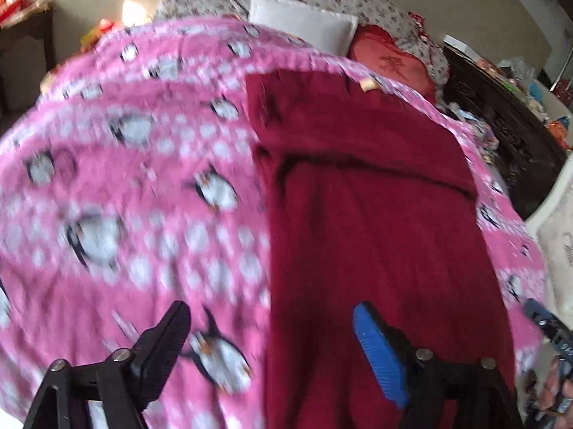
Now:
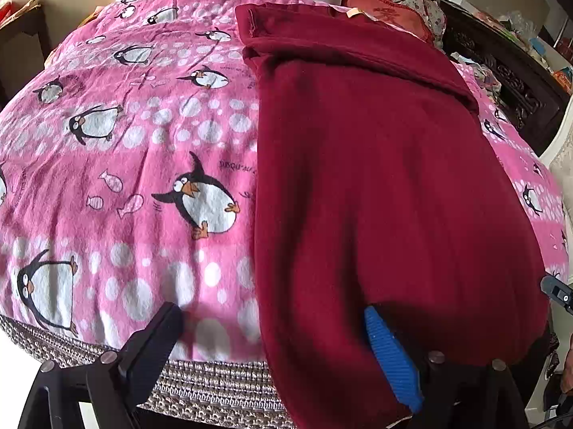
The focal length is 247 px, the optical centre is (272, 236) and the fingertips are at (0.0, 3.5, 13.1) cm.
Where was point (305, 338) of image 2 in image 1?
out of view
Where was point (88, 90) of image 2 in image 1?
[83, 179]
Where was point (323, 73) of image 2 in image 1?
[333, 184]
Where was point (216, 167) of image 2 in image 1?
[229, 327]
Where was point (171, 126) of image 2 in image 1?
[179, 264]
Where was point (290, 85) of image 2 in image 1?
[300, 208]
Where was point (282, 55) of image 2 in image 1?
[294, 156]
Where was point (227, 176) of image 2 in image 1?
[240, 335]
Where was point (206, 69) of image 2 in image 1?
[213, 171]
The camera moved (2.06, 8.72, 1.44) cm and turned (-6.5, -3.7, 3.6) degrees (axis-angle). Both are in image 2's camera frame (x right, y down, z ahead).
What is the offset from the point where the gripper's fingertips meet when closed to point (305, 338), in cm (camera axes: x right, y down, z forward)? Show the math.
Match in image 1: out of view, so can't triangulate
Estimated depth ≈ 10.6 cm
Right of the camera ≈ 1.5 cm
Down from the camera ≈ 4.7 cm
Offset = (right, down, depth) - fingertips = (1.5, 4.7, 10.6) - (0.0, 3.5, 13.1) = (1.5, 1.2, -2.5) cm
Would the fingertips close on that exact spot? maybe
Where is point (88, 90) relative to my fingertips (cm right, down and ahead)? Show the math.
Match in image 1: (83, 179)
Lens distortion: too large to triangulate
Estimated depth ≈ 16.8 cm
Right of the camera ≈ -19.2 cm
Down from the camera ≈ -15.2 cm
Offset = (right, down, depth) - fingertips = (-19.2, -15.2, 16.8) - (0.0, 3.5, 13.1) = (-19.2, -18.7, 3.7) cm
Would the fingertips close on that exact spot? no
